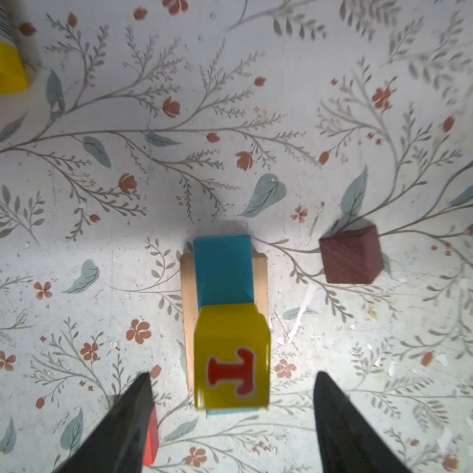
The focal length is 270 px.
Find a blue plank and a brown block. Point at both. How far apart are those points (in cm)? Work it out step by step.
Blue plank: pixel (224, 270), depth ≈ 13.6 cm
Brown block: pixel (349, 255), depth ≈ 16.8 cm
Offset in the image plane ≈ 7.8 cm
Depth offset = 16.8 − 13.6 = 3.2 cm
Distance = √(offset in the image plane² + depth offset²) = √(7.8² + 3.2²) = 8.4 cm
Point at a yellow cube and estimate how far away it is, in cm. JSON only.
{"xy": [233, 365], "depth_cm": 9.9}
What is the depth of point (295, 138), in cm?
17.4
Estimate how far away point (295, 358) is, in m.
0.19
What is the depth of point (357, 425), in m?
0.07
